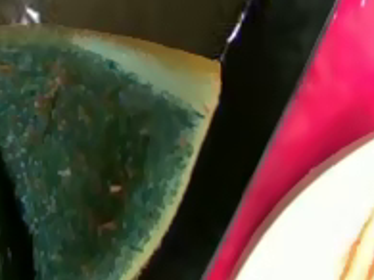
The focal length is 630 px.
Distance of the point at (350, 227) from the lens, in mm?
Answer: 236mm
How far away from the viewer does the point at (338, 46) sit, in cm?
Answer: 21.9cm
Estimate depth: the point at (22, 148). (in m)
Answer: 0.085m
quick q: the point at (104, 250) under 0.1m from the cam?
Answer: yes
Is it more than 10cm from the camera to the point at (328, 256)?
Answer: yes
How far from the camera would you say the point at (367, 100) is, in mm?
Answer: 227mm
